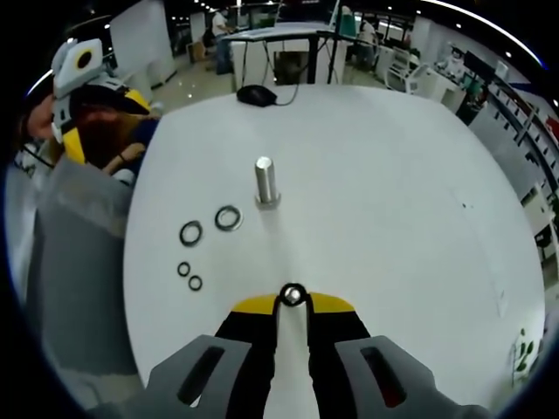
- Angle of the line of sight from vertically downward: 32 deg
